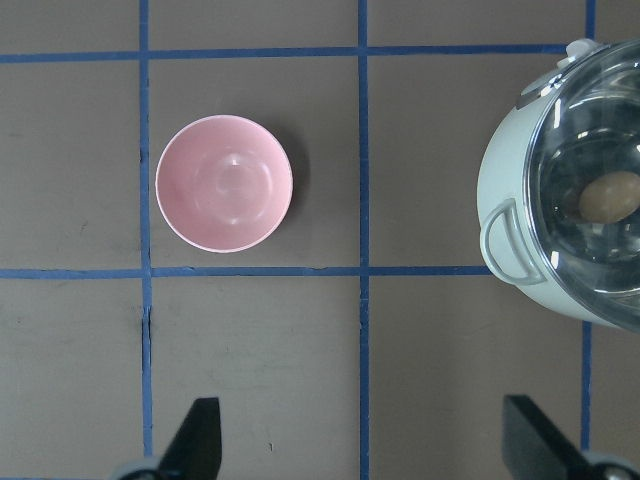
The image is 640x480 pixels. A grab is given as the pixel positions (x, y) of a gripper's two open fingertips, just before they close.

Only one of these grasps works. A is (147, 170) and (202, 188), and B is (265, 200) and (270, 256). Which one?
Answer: A

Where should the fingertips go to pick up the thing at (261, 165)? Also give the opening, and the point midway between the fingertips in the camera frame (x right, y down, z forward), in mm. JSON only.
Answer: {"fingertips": [[231, 189], [260, 119]], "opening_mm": 80, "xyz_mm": [-82, -90, 488]}

